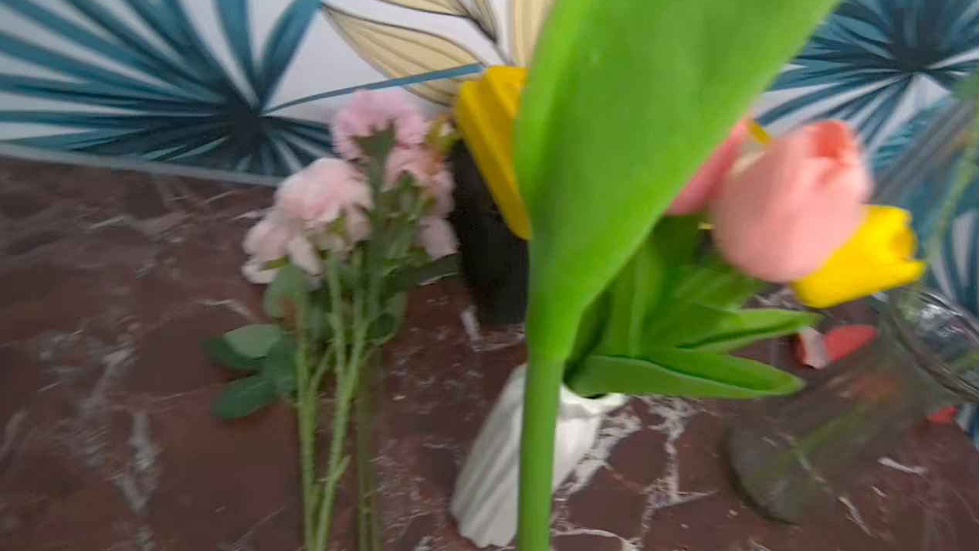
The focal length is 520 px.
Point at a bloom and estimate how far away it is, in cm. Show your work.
Location: (790, 200)
Edge pixels: (765, 149), (822, 264)
Size in the image = √((822 - 765)² + (264 - 149)²) = 128 px
Physical size ≈ 3.6 cm
Distance from the camera = focal length × physical size / size in the image = 520 × 3.6 / 128 = 14.6 cm
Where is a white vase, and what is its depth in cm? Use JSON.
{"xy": [482, 506], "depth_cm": 34.4}
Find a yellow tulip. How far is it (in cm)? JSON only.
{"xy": [873, 264], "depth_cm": 18.8}
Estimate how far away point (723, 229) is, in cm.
15.8
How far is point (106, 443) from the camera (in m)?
0.340
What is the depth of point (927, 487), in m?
0.585
